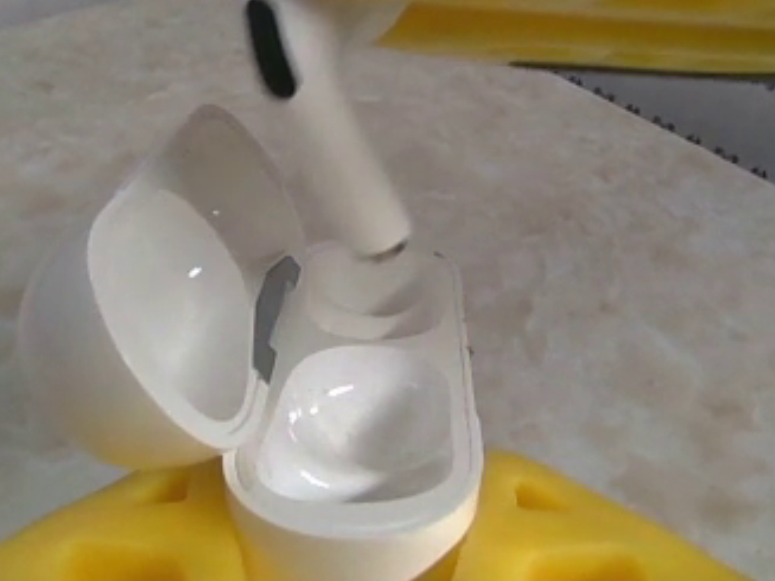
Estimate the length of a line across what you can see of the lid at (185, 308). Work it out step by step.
Physical size ≈ 2.1 cm
Edge pixels: (95, 221), (265, 387)
Size in the image = sqrt((265 - 95)^2 + (387 - 221)^2) = 238 px
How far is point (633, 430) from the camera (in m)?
0.456
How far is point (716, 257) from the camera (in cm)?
59.9
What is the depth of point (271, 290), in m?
0.096
